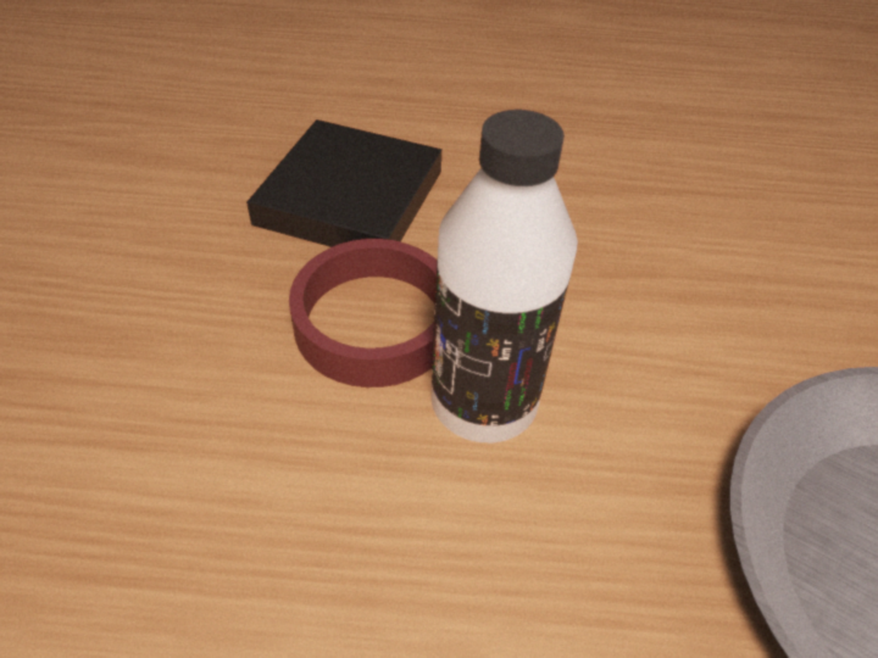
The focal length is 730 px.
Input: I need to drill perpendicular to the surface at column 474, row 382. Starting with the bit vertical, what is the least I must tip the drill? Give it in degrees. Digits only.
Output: 90
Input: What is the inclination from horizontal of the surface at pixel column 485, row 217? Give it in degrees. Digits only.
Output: 64
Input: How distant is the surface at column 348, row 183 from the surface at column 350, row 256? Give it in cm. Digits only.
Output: 6.7
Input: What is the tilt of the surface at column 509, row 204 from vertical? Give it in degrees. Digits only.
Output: 26
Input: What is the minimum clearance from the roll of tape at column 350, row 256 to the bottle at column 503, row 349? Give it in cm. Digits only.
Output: 0.4
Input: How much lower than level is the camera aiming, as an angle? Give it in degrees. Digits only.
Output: 49
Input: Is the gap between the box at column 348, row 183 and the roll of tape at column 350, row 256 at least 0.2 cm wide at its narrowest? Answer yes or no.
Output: Yes
